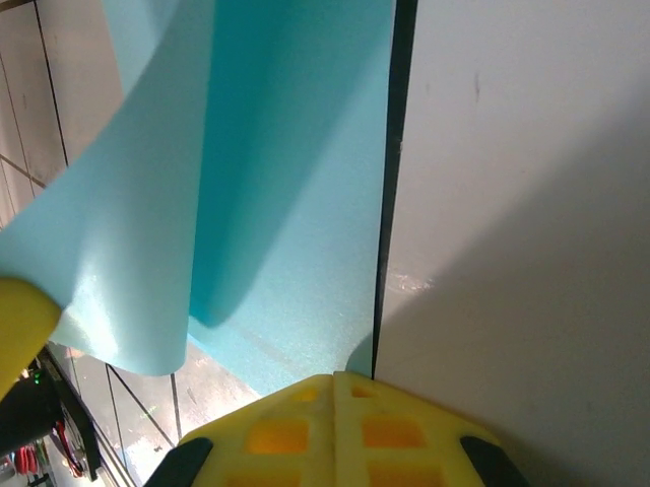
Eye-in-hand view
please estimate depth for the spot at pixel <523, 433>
2.5 in, roughly.

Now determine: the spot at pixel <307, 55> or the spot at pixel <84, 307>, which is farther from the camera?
The spot at pixel <84, 307> is the farther one.

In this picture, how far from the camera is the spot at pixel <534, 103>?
The depth is 2.0 in.

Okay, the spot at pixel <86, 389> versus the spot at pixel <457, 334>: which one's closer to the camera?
The spot at pixel <457, 334>, by the look of it.

